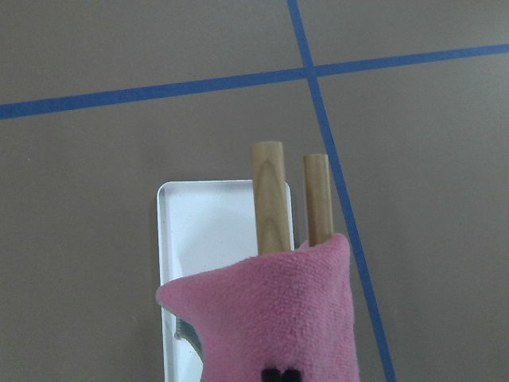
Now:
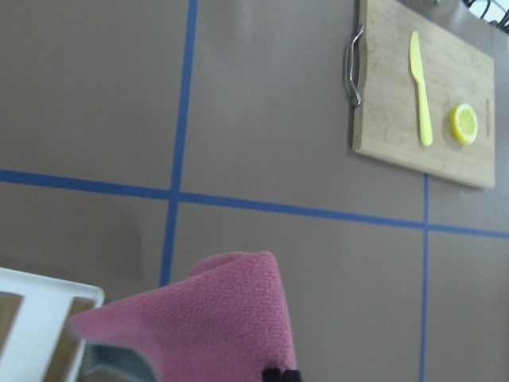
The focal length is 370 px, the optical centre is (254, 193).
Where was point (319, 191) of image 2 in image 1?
[451, 28]
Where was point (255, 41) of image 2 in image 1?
out of view
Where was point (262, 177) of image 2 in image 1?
[390, 27]
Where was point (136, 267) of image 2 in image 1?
[303, 154]
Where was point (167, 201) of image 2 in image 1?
[307, 78]
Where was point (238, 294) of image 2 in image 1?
moved
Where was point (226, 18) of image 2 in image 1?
out of view
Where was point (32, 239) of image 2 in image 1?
[200, 149]
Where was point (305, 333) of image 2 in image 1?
[484, 184]
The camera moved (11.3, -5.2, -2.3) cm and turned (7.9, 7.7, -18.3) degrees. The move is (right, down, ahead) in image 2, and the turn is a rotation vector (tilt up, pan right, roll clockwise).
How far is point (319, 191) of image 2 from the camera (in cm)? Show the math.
Same point in image 1: (451, 28)
Lens distortion: small
Corrected for the turn = (451, 28) rotated by (-7.9, -7.7, 18.3) degrees = (415, 148)
Disparity in x = 415 − 319 = 96 px
Pixels from centre = 415 − 254 = 161 px
Depth = (focal length × move right − pixels from centre × move ahead) ÷ disparity = (370 × 11.3 − 161 × (-2.3)) ÷ 96 = (4181 − (-370.3)) ÷ 96 = 4551.3 ÷ 96 = 47.4 cm
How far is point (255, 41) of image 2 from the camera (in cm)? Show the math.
Same point in image 1: out of view, so can't triangulate
Depth ≈ 44.1 cm
